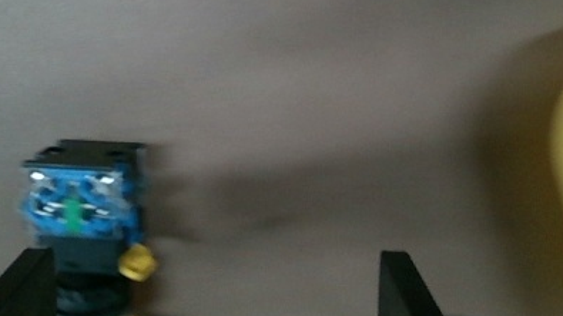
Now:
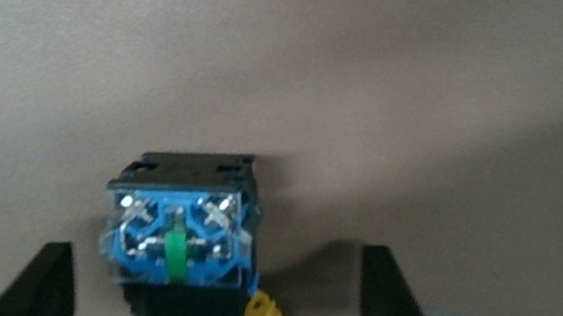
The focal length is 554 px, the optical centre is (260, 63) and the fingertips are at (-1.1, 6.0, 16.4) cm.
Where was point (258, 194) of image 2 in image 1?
[141, 172]
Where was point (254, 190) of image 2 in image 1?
[135, 169]
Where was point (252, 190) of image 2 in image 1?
[134, 169]
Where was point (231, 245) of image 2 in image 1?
[114, 209]
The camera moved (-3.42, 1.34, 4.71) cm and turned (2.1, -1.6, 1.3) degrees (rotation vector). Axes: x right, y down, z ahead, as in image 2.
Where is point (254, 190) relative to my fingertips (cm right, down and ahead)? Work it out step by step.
Match in image 1: (135, 169)
Lens distortion: small
Corrected for the turn = (135, 169) rotated by (-2.1, 1.6, -1.3) degrees = (153, 192)
Shift in x = 153 - 254 = -101 px
Pixels from centre = 153 - 260 = -107 px
Depth = (focal length × move right - pixels from centre × move ahead) / shift = (554 × (-3.42) - (-107) × 4.71) / (-101) = (-1894.68 - (-503.97)) / (-101) = -1390.71 / (-101) = 13.8 cm
Right of the camera = (x - centre x) × depth / focal length = (254 - 260) × 13.8 / 554 = -0.1 cm
Down from the camera = (y - centre y) × depth / focal length = (190 - 63) × 13.8 / 554 = 3.2 cm
Offset = (right, down, depth) - fingertips = (-0.1, 3.2, 13.8) - (-1.1, 6.0, 16.4) = (1.0, -2.8, -2.6) cm
Would the fingertips close on that exact spot? no
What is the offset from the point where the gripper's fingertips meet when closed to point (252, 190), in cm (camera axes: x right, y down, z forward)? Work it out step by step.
Match in image 1: (134, 169)
Lens distortion: small
Corrected for the turn = (134, 169) rotated by (-2.1, 1.6, -1.3) degrees = (152, 192)
Shift in x = 152 - 252 = -100 px
Pixels from centre = 152 - 260 = -108 px
Depth = (focal length × move right - pixels from centre × move ahead) / shift = (554 × (-3.42) - (-108) × 4.71) / (-100) = (-1894.68 - (-508.68)) / (-100) = -1386 / (-100) = 13.9 cm
Right of the camera = (x - centre x) × depth / focal length = (252 - 260) × 13.9 / 554 = -0.2 cm
Down from the camera = (y - centre y) × depth / focal length = (190 - 63) × 13.9 / 554 = 3.2 cm
Offset = (right, down, depth) - fingertips = (-0.2, 3.2, 13.9) - (-1.1, 6.0, 16.4) = (0.9, -2.8, -2.5) cm
Would the fingertips close on that exact spot? no
